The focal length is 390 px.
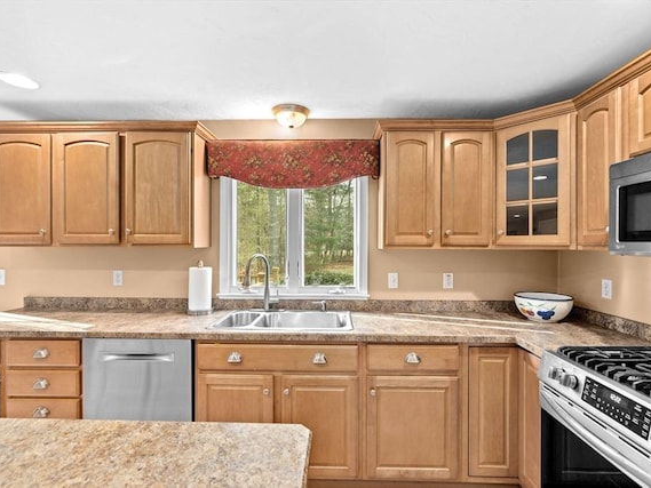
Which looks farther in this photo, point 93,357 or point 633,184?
point 93,357

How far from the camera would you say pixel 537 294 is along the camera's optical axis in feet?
8.52

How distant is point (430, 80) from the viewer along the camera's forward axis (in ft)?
6.89

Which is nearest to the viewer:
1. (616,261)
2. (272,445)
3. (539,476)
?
(272,445)

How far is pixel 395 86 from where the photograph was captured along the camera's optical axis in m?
2.17

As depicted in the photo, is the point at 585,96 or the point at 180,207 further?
the point at 180,207

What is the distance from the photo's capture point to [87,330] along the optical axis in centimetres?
216

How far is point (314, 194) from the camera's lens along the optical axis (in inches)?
114

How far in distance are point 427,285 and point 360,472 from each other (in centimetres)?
126

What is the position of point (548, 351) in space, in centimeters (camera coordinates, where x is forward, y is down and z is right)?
(173, 47, 98)

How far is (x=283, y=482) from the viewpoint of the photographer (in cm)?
79

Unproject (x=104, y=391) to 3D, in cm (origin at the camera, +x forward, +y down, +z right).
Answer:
(214, 80, -120)

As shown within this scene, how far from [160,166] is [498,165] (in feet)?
6.85

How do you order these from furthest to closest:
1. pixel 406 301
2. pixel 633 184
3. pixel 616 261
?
pixel 406 301, pixel 616 261, pixel 633 184

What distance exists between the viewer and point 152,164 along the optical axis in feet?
8.07

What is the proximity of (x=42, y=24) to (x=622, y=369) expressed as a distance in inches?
102

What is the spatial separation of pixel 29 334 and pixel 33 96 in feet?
4.61

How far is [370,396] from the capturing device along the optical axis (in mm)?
2119

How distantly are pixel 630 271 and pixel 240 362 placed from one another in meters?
2.14

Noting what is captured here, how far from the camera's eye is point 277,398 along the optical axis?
213 centimetres

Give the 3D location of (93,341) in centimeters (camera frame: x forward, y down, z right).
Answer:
(214, 53, -127)

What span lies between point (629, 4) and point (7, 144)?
3.33m

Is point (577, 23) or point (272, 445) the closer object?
point (272, 445)
